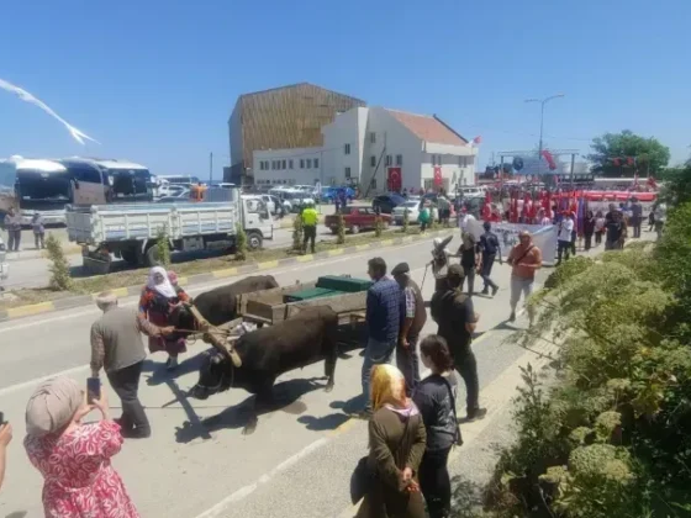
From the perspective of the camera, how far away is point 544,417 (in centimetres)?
357

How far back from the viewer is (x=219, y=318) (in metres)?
7.74

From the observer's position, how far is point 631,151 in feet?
231

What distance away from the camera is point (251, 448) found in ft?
17.6

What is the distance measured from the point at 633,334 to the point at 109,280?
1328cm

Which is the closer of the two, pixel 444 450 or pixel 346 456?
pixel 444 450

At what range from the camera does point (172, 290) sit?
695 cm

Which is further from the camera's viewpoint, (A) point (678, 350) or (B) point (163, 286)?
(B) point (163, 286)

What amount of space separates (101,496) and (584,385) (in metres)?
3.16

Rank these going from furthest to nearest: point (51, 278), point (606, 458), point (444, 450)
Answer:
point (51, 278), point (444, 450), point (606, 458)

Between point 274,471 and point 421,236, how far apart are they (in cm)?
1945

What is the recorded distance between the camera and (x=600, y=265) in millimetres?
5069

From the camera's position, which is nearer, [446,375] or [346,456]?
[446,375]

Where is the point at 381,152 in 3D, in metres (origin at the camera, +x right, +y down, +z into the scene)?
(4.06, -11.75, 58.77)

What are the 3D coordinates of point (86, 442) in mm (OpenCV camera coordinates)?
(-1361, 968, 2918)

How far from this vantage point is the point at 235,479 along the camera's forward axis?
190 inches

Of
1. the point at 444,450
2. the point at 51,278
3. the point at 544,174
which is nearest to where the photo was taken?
the point at 444,450

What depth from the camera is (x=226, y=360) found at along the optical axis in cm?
564

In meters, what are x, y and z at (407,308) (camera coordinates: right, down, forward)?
(0.66, 0.53, 5.61)

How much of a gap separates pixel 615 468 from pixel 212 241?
16577mm

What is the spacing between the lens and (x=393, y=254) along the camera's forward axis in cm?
1912

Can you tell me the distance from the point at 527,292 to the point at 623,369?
580 cm

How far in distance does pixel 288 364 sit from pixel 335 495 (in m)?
1.86
